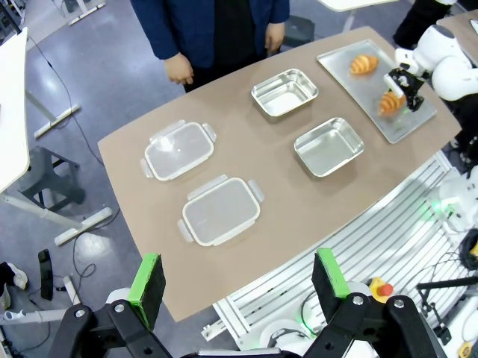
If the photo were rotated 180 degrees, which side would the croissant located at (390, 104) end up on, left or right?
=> Left.
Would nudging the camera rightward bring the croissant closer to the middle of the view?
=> Yes.
